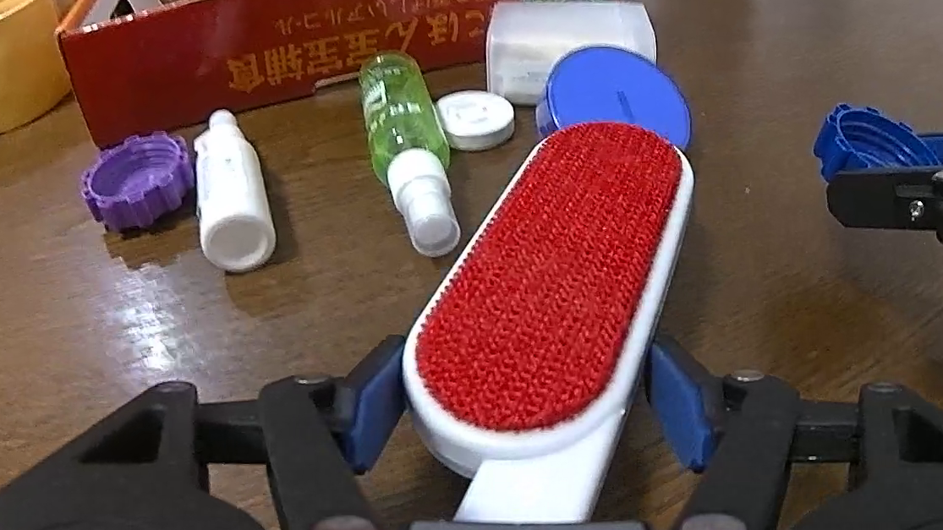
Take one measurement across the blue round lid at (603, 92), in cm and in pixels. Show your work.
Physical size ≈ 5.8 cm
Opposite edges: (547, 86), (686, 103)
Apparent size = √((686 - 547)² + (103 - 86)²) = 140 px
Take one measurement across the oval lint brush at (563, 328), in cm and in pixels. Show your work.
Physical size ≈ 5.0 cm
Opposite edges: (440, 287), (644, 355)
Apparent size = √((644 - 440)² + (355 - 287)²) = 215 px
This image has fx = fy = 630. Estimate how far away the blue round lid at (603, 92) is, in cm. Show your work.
Depth = focal length · physical size / apparent size = 630 · 5.8 / 140 = 26.1 cm
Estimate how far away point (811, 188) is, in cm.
27.2
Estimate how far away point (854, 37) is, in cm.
43.4
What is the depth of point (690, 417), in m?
0.108
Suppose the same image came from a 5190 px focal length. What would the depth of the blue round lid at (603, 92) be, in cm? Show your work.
Depth = focal length · physical size / apparent size = 5190 · 5.8 / 140 = 215.0 cm
